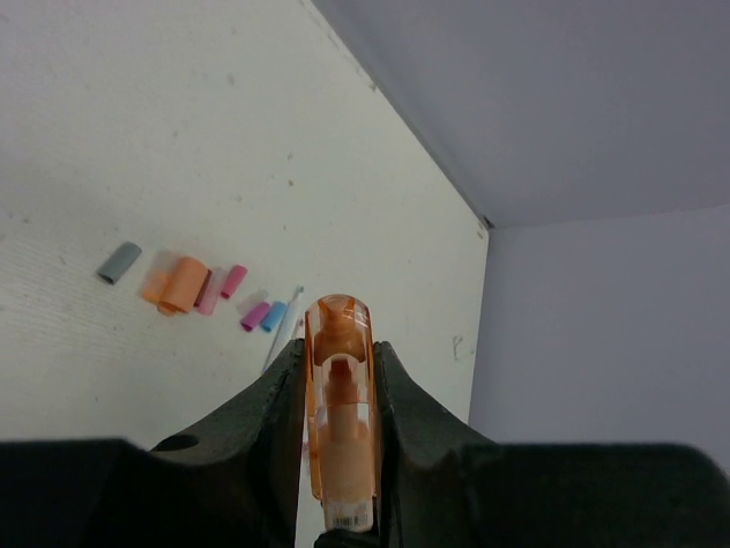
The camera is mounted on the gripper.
| measured depth of the point at (38, 461) | 33 millimetres |
| measured depth of the point at (429, 182) | 711 millimetres |
| measured depth of the point at (576, 45) | 527 millimetres |
